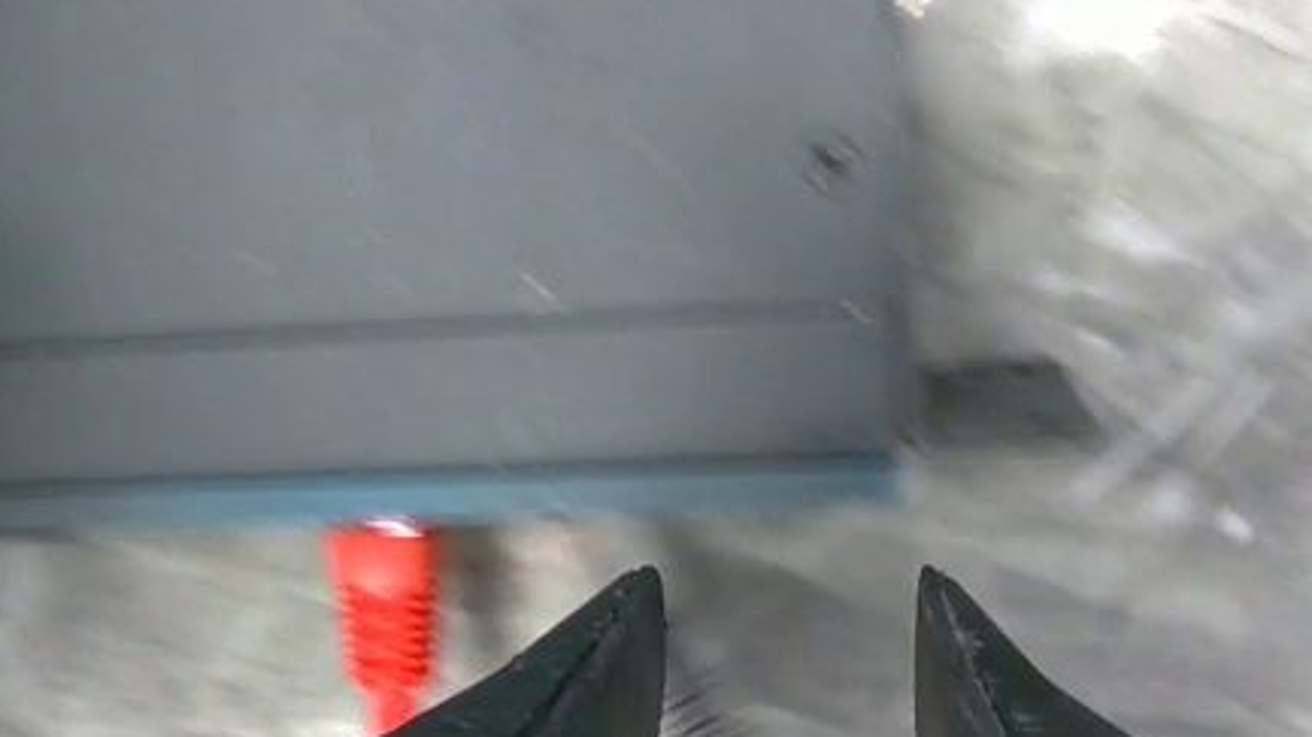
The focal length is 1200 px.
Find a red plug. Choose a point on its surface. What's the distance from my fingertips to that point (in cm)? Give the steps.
Where the fingertips would meet: pixel (783, 605), depth: about 14.9 cm
Red plug: pixel (383, 562), depth: about 15.4 cm
Ahead = object depth - fingertip depth = 15.4 - 14.9 = 0.5 cm
Right of the fingertips: about -5.2 cm
Down from the fingertips: about -0.5 cm
Distance = sqrt(ahead^2 + right^2 + down^2) = sqrt(0.5^2 + (-5.2)^2 + (-0.5)^2) = 5.2 cm
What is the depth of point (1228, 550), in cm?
16.7
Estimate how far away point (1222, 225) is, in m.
0.156
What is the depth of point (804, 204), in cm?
11.7
